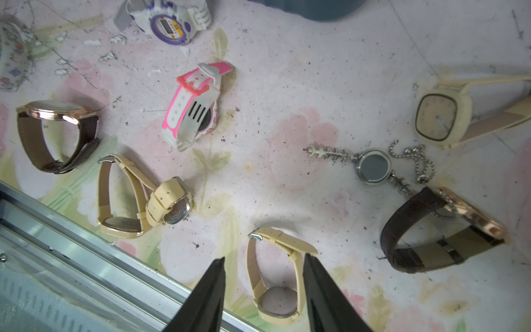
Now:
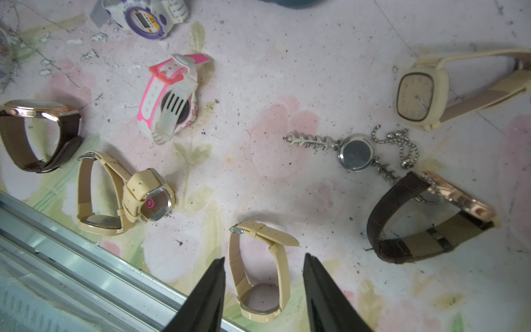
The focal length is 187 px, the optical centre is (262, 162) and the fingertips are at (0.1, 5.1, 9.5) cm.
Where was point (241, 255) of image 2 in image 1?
[257, 259]
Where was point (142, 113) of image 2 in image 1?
[167, 122]
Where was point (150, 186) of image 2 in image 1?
[177, 195]
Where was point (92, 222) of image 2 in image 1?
[113, 224]
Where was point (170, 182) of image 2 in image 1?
[189, 187]
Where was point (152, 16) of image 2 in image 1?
[177, 23]
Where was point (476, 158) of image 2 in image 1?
[488, 175]
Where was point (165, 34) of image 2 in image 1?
[187, 40]
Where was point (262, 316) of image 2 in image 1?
[280, 319]
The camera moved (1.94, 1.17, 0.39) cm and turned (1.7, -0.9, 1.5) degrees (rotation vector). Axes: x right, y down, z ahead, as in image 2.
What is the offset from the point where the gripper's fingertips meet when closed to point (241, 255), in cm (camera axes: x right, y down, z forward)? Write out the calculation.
Same point in image 1: (257, 259)
Lens distortion: small
With the camera's turn undone = (257, 259) rotated by (-1.7, 0.9, -1.5) degrees = (263, 266)
Parallax in x = 263 - 241 = 22 px
Pixels from centre = 263 - 262 = 1 px
Depth = (focal length * move right - pixels from centre * move ahead) / parallax = (187 * 1.94 - 1 * 0.39) / 22 = (362.78 - 0.39) / 22 = 362.39 / 22 = 16.5 cm
Right of the camera ≈ -1.9 cm
Down from the camera ≈ 7.7 cm
Offset = (right, down, depth) - fingertips = (-1.9, 7.7, 16.5) - (0.1, 5.1, 9.5) = (-2.0, 2.6, 7.0) cm
Between the fingers? no
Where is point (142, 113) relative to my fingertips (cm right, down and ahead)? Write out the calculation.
Same point in image 1: (167, 122)
Lens distortion: small
With the camera's turn undone = (167, 122) rotated by (-1.7, 0.9, -1.5) degrees = (170, 130)
Parallax in x = 170 - 142 = 28 px
Pixels from centre = 170 - 262 = -92 px
Depth = (focal length * move right - pixels from centre * move ahead) / parallax = (187 * 1.94 - (-92) * 0.39) / 28 = (362.78 - (-35.88)) / 28 = 398.66 / 28 = 14.2 cm
Right of the camera ≈ -9.2 cm
Down from the camera ≈ -3.5 cm
Offset = (right, down, depth) - fingertips = (-9.2, -3.5, 14.2) - (0.1, 5.1, 9.5) = (-9.3, -8.6, 4.7) cm
Between the fingers? no
